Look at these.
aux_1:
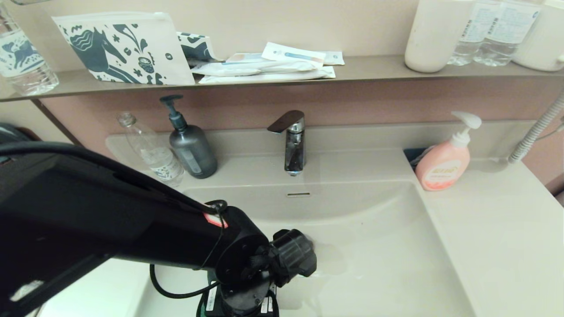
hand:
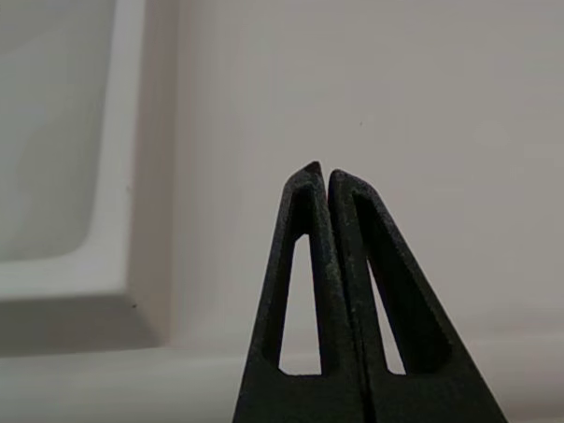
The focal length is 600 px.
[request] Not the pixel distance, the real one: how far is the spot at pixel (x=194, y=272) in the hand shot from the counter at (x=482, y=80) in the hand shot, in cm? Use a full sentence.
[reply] distance from the spot at pixel (x=194, y=272) in the hand shot to the counter at (x=482, y=80) in the hand shot is roughly 17.9 centimeters
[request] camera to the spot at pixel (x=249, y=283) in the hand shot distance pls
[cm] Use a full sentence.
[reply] Seen from the camera, the spot at pixel (x=249, y=283) in the hand shot lies at a depth of 26.2 centimeters.
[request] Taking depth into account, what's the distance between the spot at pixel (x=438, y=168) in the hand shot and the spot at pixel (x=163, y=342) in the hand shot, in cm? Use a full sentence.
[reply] Between the spot at pixel (x=438, y=168) in the hand shot and the spot at pixel (x=163, y=342) in the hand shot, the distance is 15.0 centimeters.
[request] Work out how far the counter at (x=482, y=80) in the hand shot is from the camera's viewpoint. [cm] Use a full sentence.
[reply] Measured from the camera, the counter at (x=482, y=80) in the hand shot is 31.3 centimeters away.
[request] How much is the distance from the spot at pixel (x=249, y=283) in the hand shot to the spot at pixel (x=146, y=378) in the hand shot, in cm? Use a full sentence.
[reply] The actual distance between the spot at pixel (x=249, y=283) in the hand shot and the spot at pixel (x=146, y=378) in the hand shot is close to 5.8 centimeters.
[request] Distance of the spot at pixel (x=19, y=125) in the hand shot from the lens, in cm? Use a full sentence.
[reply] The spot at pixel (x=19, y=125) in the hand shot lies at roughly 35.0 centimeters from the camera.
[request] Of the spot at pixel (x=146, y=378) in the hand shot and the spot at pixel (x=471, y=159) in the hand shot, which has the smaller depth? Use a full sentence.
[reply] Between the spot at pixel (x=146, y=378) in the hand shot and the spot at pixel (x=471, y=159) in the hand shot, the one closer to the camera is the spot at pixel (x=146, y=378) in the hand shot.
